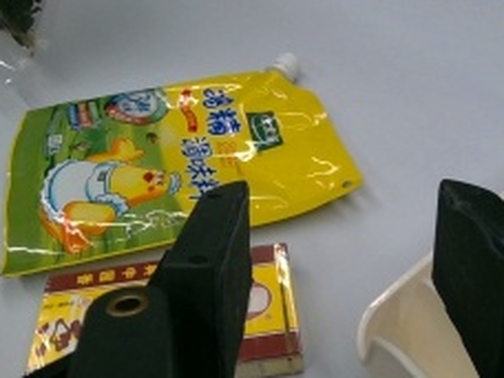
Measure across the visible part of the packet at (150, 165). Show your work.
Real size ~ 19.9 cm
Opposite edges: (7, 197), (331, 127)
Size in the image = sqrt((331 - 7)**2 + (197 - 127)**2) = 331 px
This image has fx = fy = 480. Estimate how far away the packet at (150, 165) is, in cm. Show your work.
Distance = focal length * real size / size in the image = 480 * 19.9 / 331 = 28.9 cm
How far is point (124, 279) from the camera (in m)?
0.234
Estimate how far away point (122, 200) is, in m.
0.272
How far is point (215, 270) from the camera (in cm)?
7.1
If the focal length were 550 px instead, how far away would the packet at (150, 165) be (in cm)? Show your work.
Distance = focal length * real size / size in the image = 550 * 19.9 / 331 = 33.1 cm
